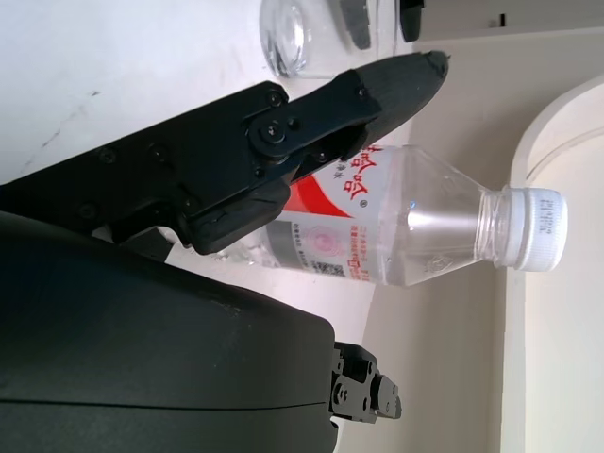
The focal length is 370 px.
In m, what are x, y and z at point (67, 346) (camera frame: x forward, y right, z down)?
(0.049, -0.032, 0.016)

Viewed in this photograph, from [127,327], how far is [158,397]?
13 mm

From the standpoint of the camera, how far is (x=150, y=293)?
5.8 centimetres

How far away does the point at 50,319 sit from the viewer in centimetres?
4.8

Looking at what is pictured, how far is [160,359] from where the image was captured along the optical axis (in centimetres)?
5.9

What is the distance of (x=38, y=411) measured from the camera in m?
0.046

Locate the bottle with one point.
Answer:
[407, 237]

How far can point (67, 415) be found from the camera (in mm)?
48

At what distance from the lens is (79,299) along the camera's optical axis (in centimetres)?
5.1

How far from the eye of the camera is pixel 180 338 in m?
0.062

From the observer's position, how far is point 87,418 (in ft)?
0.165

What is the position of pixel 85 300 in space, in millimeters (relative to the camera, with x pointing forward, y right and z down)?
(51, -31, 10)
